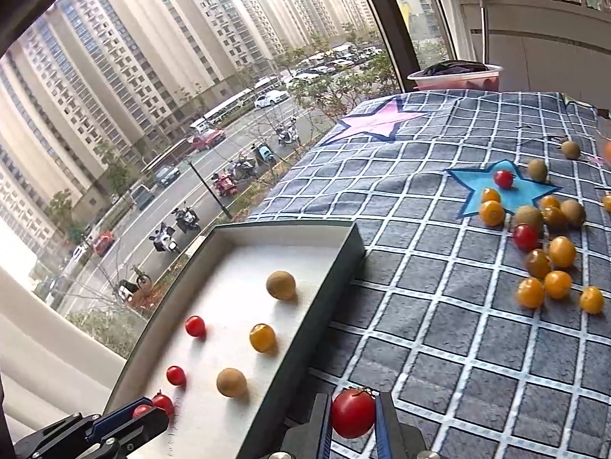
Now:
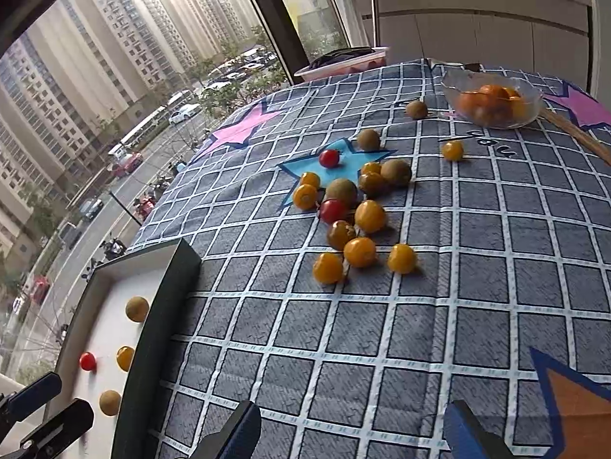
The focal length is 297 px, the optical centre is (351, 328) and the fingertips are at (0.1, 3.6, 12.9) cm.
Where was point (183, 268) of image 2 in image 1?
[353, 252]
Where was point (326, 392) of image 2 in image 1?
[529, 412]
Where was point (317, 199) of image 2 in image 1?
[503, 218]
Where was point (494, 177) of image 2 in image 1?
out of view
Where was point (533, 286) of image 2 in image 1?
out of view
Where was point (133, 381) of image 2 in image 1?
[287, 367]
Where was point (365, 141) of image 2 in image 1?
[537, 171]
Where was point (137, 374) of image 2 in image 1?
[293, 359]
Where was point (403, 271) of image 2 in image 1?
[591, 311]
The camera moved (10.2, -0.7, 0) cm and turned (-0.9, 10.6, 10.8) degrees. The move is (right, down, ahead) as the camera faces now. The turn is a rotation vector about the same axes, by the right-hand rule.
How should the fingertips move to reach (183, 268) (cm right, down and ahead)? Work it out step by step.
In image 1: (353, 252)
Lens distortion: too large to triangulate
Depth by eye ~ 24.4 cm
Right of the camera ~ -15.9 cm
Down from the camera ~ -5.7 cm
Offset = (right, down, depth) - fingertips = (-15.9, -5.7, 24.4) - (0.1, 3.6, 12.9) = (-16.0, -9.3, 11.5) cm
Between the fingers? no
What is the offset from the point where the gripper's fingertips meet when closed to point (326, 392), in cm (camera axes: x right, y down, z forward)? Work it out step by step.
In image 1: (529, 412)
Lens distortion: too large to triangulate
Depth by eye ~ 17.2 cm
Right of the camera = (x - centre x) * depth / focal length = (326 - 351) * 17.2 / 297 = -1.4 cm
Down from the camera = (y - centre y) * depth / focal length = (392 - 328) * 17.2 / 297 = 3.7 cm
Offset = (right, down, depth) - fingertips = (-1.4, 3.7, 17.2) - (0.1, 3.6, 12.9) = (-1.5, 0.1, 4.3) cm
Between the fingers? no
